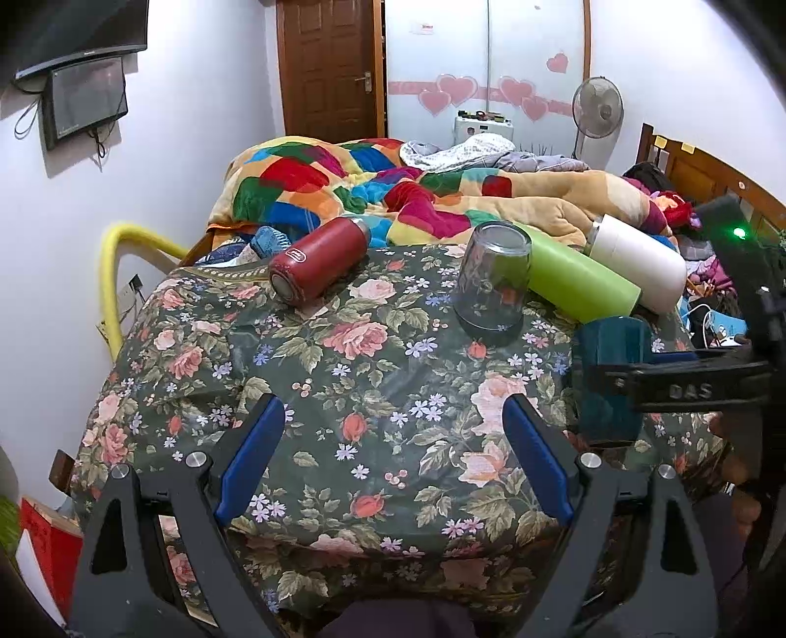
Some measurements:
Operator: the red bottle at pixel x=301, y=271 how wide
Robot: Looks like 5.7 centimeters.
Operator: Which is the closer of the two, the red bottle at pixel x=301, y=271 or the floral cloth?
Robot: The closer one is the floral cloth.
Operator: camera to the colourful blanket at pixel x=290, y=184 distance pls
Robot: It's 62.7 centimeters away.
